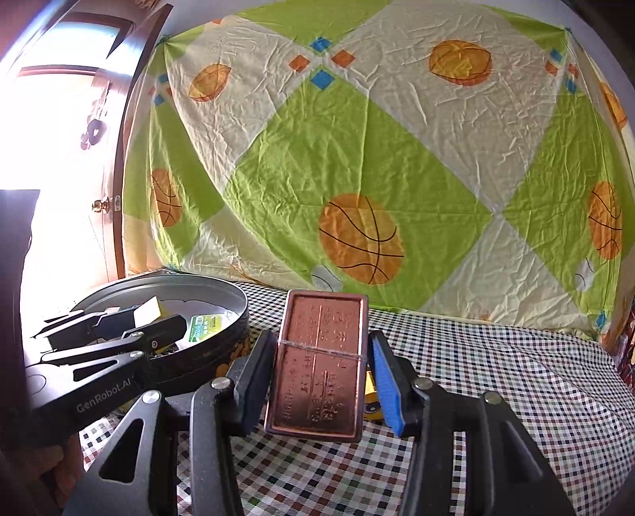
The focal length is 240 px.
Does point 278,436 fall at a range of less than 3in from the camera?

no

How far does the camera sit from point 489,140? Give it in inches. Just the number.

11.6

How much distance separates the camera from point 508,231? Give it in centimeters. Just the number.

32.5

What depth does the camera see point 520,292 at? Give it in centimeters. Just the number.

33.7

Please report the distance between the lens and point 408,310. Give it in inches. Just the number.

17.2

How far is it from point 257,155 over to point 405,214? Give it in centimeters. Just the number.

30.1

